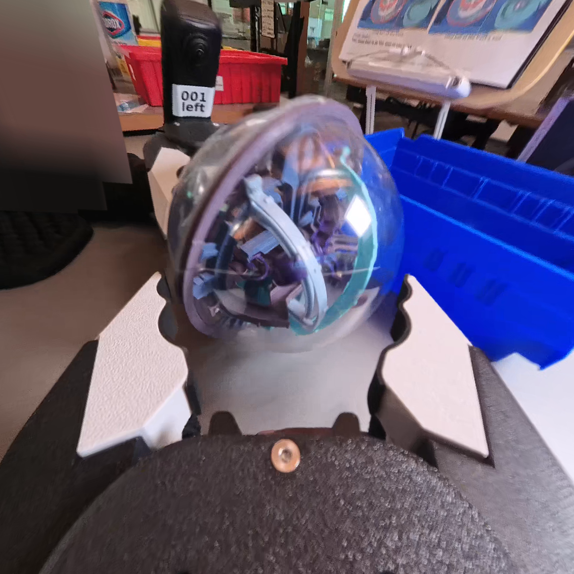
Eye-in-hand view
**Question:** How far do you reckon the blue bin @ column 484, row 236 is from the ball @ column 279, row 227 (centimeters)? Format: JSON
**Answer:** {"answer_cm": 16.0}

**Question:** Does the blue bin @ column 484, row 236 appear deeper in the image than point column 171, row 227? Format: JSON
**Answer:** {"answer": true}

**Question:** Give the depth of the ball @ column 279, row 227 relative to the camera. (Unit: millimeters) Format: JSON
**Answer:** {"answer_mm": 103}

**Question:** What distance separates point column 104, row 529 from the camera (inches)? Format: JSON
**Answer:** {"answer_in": 1.6}

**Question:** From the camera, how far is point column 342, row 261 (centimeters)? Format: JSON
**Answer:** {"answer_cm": 11.2}

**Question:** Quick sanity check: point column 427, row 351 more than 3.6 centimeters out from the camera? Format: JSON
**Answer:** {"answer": true}

